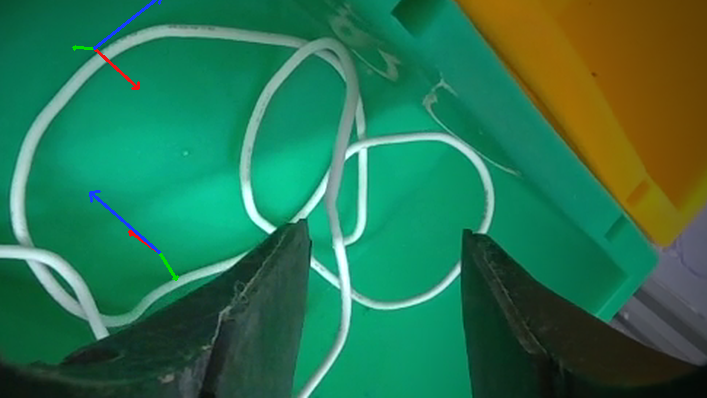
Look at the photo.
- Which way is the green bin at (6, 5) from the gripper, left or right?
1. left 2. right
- 1
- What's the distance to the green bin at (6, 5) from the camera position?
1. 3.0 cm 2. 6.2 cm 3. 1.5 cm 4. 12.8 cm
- 4
